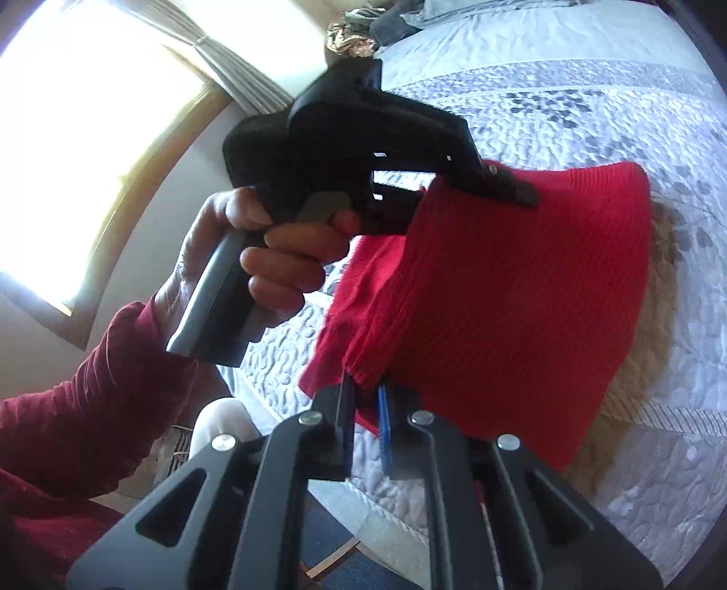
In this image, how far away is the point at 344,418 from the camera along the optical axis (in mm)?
85

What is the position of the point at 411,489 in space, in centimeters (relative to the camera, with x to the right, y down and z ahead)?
(3.9, 16.0, 19.2)

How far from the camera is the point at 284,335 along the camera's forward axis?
1.214ft

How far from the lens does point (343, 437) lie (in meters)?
0.077

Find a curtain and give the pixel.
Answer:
(236,66)

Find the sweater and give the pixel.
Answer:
(505,295)

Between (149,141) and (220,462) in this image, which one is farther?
(149,141)

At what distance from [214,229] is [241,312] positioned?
52 mm

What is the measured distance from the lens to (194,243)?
0.457 feet

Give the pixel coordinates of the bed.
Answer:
(590, 91)

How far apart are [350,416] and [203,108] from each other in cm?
166.0

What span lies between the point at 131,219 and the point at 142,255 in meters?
0.207

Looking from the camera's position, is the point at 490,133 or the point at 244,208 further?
the point at 490,133

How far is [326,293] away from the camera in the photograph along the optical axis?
0.362 metres

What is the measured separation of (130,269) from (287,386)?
137.6cm

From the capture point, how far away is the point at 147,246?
3.611ft

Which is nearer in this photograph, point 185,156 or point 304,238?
point 304,238

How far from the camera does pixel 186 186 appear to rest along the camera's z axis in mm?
1141

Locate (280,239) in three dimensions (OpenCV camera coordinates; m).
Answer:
(-0.043, -0.030, 0.134)

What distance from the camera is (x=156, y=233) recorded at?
1.114m
